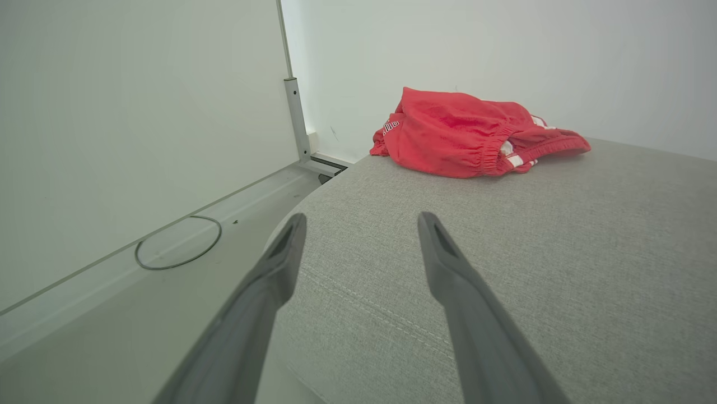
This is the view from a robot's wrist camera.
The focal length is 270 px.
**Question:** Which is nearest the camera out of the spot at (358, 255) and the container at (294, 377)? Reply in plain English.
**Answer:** I don't see any container in this image.

